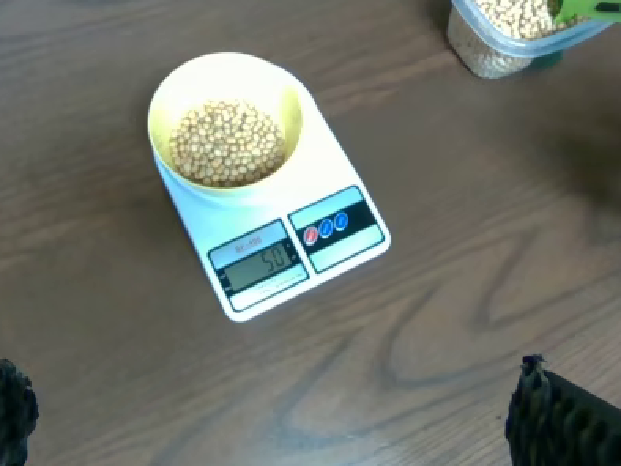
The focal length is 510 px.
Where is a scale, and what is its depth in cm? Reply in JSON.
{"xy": [289, 230], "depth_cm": 42.4}
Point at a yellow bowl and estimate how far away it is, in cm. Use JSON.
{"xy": [221, 76], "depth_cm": 41.5}
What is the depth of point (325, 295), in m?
0.43
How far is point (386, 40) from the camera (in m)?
0.52
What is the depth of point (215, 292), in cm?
42.3
